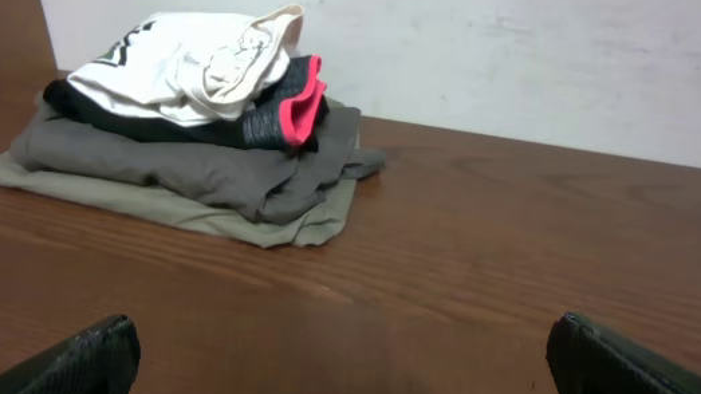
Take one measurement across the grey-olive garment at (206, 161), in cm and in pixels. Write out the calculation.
True size ~ 35.0 cm
Edge pixels: (9, 153), (379, 168)
Size in pixels = sqrt((379 - 9)**2 + (168 - 153)**2) = 370 px
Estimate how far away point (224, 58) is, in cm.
42.5
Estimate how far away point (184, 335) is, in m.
0.284
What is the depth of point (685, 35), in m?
0.512
